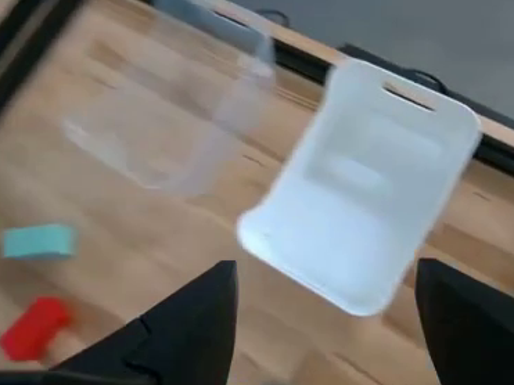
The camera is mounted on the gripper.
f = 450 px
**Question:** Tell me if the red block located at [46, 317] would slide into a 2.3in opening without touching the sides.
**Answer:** yes

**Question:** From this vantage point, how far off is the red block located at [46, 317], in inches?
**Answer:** around 17.4in

